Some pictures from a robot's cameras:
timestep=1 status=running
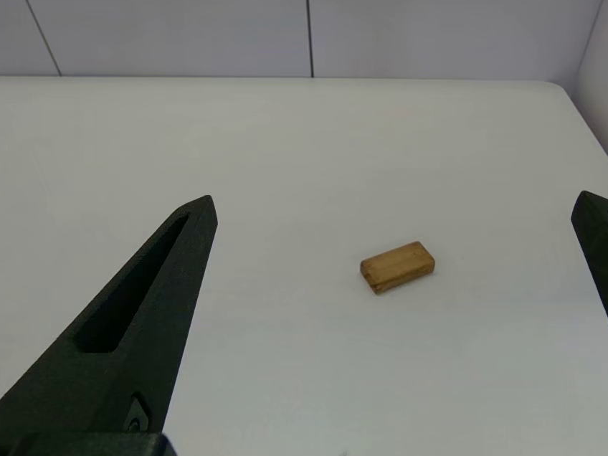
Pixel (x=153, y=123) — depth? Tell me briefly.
Somewhere near 656 mm.
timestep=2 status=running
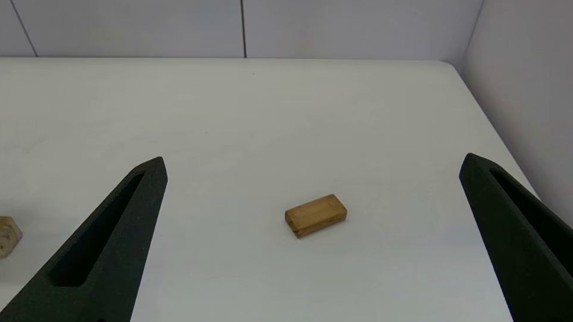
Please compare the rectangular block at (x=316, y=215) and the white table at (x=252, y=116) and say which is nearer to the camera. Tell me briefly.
the rectangular block
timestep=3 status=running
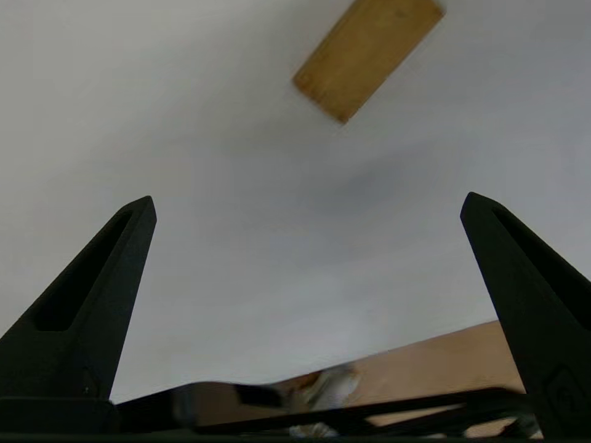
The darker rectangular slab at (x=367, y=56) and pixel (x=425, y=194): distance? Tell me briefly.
Approximately 107 mm.
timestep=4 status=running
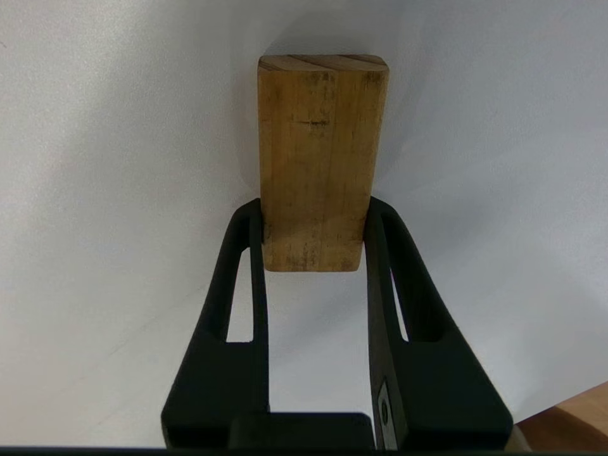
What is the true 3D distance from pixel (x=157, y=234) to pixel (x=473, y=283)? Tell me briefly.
Estimated: 170 mm.
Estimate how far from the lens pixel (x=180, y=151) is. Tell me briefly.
The depth is 174 mm.
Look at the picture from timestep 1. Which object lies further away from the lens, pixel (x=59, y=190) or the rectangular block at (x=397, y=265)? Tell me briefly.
Pixel (x=59, y=190), it's more distant.
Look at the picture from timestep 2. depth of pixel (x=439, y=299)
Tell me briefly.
It's about 340 mm away.
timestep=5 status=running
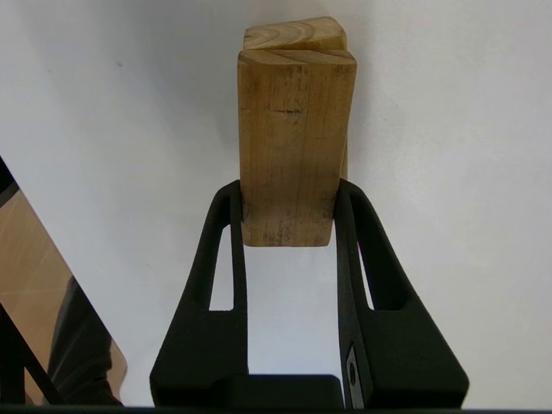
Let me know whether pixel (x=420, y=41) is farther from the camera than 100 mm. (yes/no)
Yes.
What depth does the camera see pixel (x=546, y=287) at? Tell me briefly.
I'd say 290 mm.
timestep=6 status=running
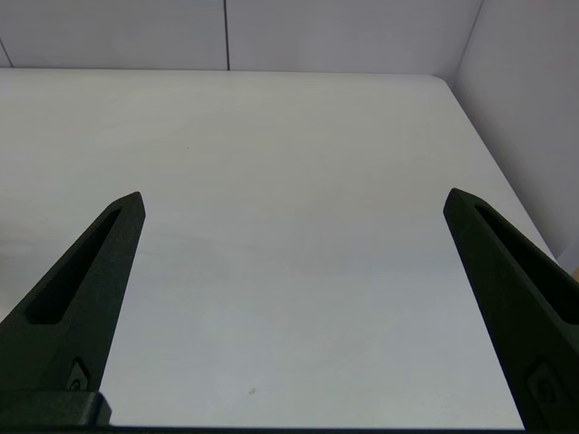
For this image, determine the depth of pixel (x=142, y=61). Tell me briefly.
The camera is 681 mm from pixel (x=142, y=61).
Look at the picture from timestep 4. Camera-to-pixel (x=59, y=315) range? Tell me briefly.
About 214 mm from the camera.
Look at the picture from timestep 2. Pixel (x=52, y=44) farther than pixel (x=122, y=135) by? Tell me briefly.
Pixel (x=52, y=44) is 168 mm farther back.
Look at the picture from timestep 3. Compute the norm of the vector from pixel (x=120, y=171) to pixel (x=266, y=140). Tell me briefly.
It's about 97 mm.
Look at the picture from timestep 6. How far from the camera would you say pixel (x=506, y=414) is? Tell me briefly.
About 302 mm.
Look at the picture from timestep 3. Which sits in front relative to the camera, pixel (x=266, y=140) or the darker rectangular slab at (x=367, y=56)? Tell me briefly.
The closer one is the darker rectangular slab at (x=367, y=56).
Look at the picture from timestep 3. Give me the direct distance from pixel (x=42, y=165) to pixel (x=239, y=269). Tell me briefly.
Approximately 150 mm.
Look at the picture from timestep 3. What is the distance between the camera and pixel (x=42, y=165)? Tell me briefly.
The camera is 244 mm from pixel (x=42, y=165).
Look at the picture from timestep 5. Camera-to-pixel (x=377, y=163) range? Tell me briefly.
The camera is 223 mm from pixel (x=377, y=163).
